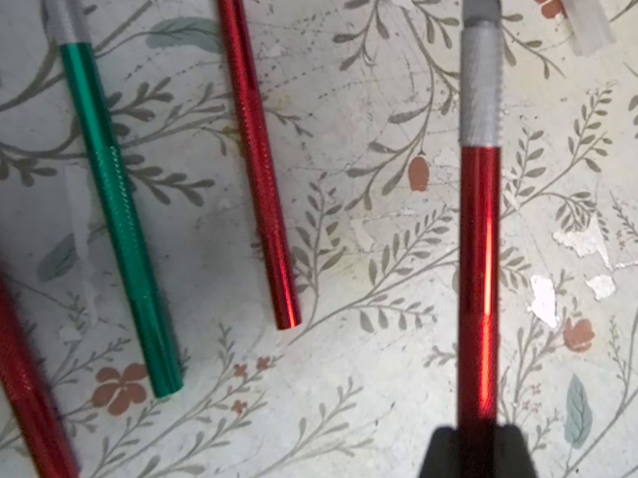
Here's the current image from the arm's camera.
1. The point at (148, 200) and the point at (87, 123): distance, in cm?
~2.5 cm
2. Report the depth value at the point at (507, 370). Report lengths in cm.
17.8 cm from the camera.
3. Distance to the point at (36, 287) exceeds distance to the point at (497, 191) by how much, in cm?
8.6 cm.
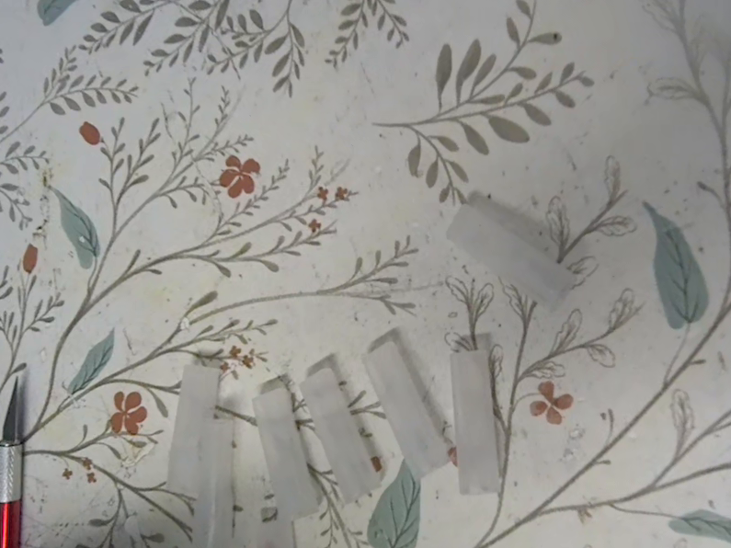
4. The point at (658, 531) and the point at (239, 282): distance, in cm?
~15.5 cm
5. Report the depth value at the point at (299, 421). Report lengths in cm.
21.2 cm from the camera.
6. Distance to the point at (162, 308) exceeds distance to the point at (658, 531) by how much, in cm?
7.3 cm.
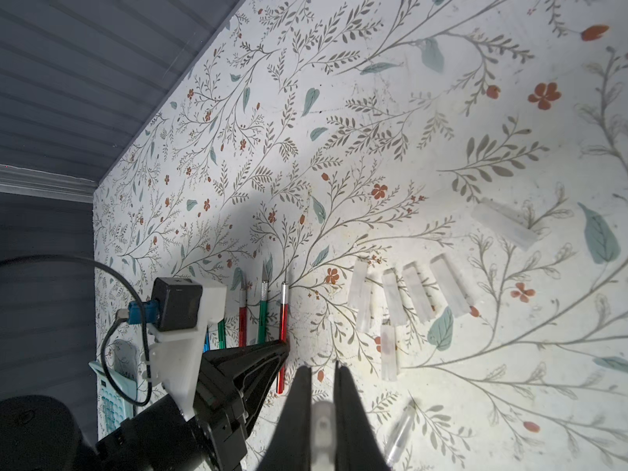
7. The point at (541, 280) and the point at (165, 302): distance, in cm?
~25.3 cm
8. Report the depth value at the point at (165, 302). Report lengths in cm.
18.8 cm from the camera.
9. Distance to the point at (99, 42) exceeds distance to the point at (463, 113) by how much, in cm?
24.2 cm.
